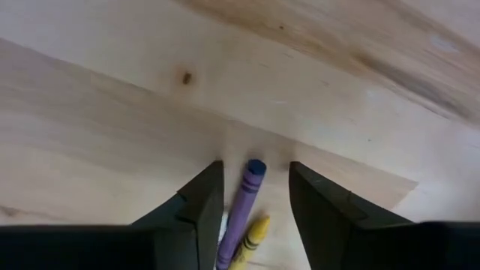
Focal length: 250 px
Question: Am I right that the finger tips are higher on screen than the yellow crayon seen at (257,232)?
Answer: yes

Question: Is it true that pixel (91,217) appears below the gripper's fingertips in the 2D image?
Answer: yes

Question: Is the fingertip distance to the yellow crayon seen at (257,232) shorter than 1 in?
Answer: no

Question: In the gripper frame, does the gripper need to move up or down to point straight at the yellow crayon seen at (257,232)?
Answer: down

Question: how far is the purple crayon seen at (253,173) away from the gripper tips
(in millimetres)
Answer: 4

